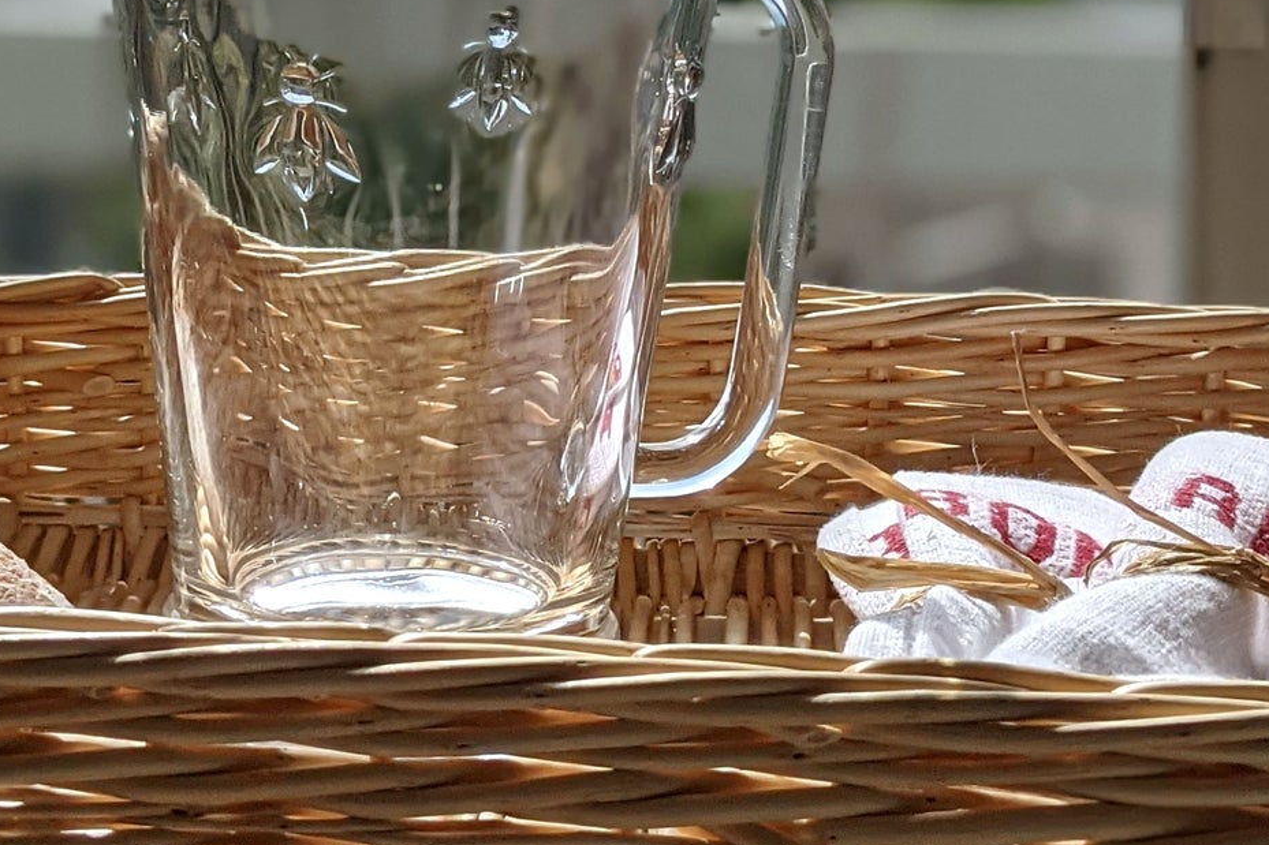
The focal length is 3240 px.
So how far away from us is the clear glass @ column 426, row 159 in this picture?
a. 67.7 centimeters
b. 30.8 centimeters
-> a. 67.7 centimeters
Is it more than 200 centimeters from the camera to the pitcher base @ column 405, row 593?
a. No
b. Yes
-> a. No
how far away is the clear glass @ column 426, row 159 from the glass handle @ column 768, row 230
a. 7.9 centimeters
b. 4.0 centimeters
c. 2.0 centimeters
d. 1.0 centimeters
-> a. 7.9 centimeters
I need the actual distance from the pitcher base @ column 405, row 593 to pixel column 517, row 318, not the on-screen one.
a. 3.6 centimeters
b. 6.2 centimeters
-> b. 6.2 centimeters
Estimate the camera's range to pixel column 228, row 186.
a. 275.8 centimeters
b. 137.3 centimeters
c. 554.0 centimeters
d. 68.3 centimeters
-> d. 68.3 centimeters
